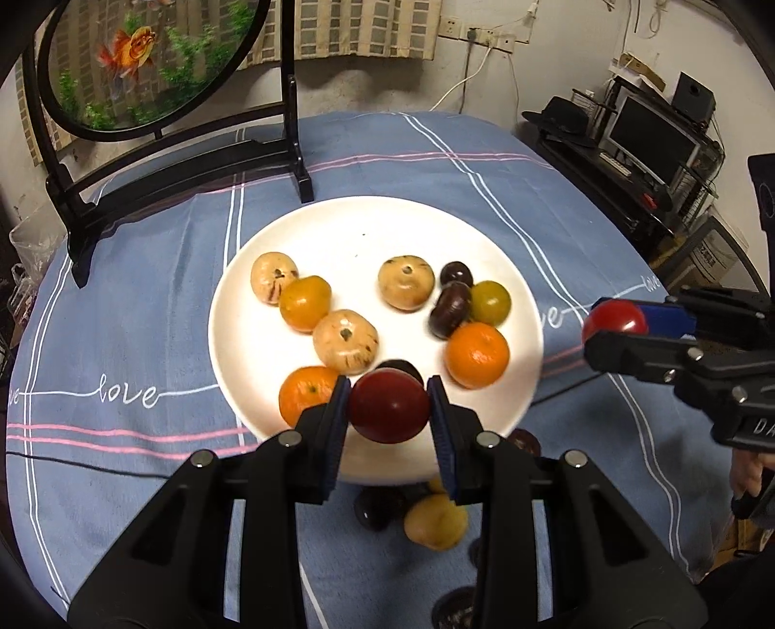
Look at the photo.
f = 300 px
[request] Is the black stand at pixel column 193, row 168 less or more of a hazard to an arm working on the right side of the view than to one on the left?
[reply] less
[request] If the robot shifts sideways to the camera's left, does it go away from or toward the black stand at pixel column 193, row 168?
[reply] toward
